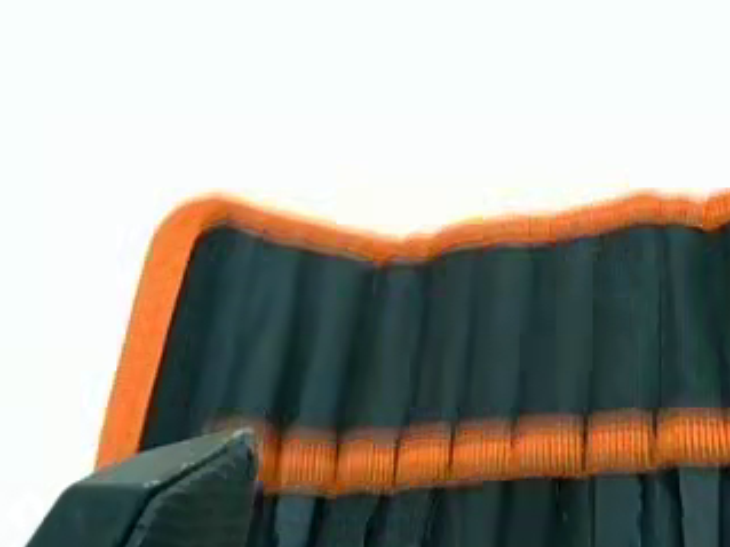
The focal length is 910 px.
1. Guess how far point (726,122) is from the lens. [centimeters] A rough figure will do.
Approximately 23 cm
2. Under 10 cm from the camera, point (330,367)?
No
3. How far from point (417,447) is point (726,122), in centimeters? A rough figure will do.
Approximately 12 cm
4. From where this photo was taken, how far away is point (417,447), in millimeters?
Approximately 210 mm
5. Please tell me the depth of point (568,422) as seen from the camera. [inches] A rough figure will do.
Approximately 8 in
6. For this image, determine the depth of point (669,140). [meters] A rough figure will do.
Approximately 0.23 m
